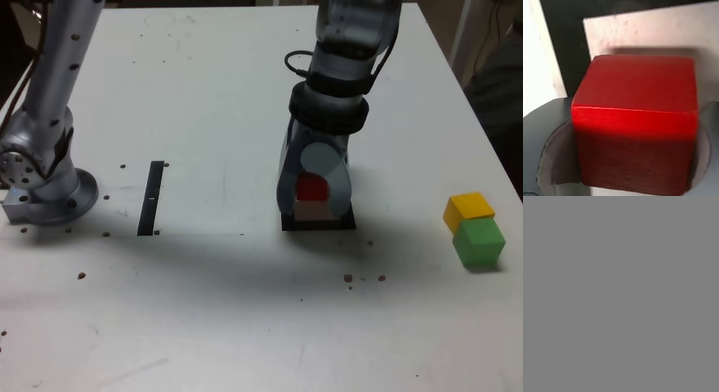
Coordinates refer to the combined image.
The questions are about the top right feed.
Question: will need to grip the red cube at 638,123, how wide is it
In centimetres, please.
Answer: 4.0 cm

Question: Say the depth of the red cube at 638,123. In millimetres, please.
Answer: 92 mm

